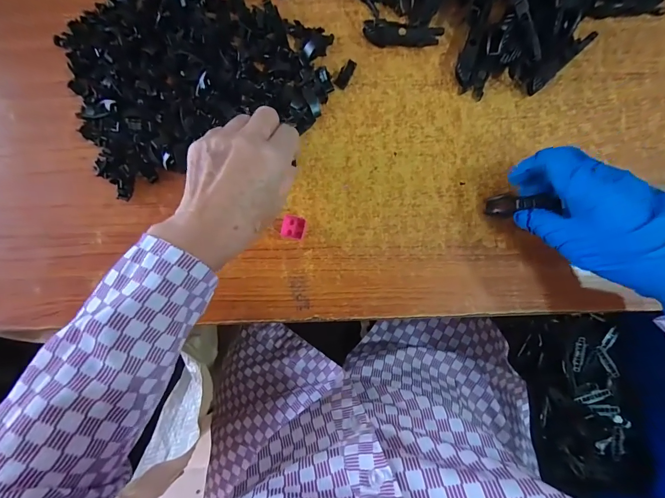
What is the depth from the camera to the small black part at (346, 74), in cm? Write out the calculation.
Edges: (354, 61), (337, 87)
Physical size across the view ≈ 3.1 cm
Size in pixels = sqrt((354 - 337)^2 + (87 - 61)^2) = 31 px
Focal length ≈ 340 px
Distance from the camera = focal length * physical size / size in pixels = 340 * 3.1 / 31 = 34.0 cm
